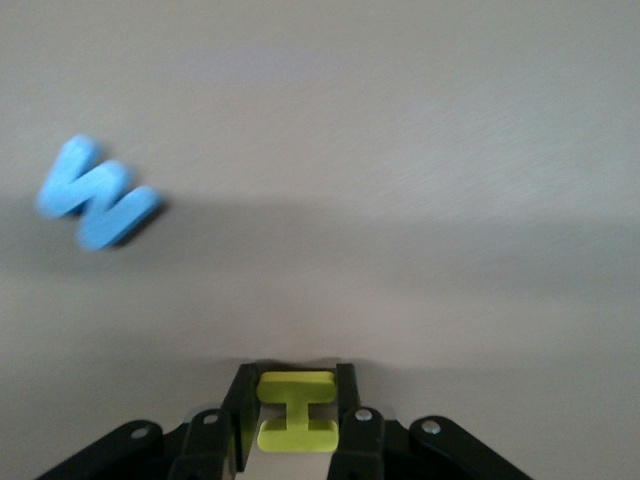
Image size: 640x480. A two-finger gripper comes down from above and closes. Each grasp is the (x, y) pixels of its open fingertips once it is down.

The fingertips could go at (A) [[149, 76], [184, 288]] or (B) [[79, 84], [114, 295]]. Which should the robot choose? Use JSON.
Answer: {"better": "B", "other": "slips"}

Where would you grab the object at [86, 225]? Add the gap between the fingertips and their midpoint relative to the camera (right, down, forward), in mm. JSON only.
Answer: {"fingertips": [[63, 115], [133, 265]], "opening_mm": 64, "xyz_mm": [-88, -20, 152]}

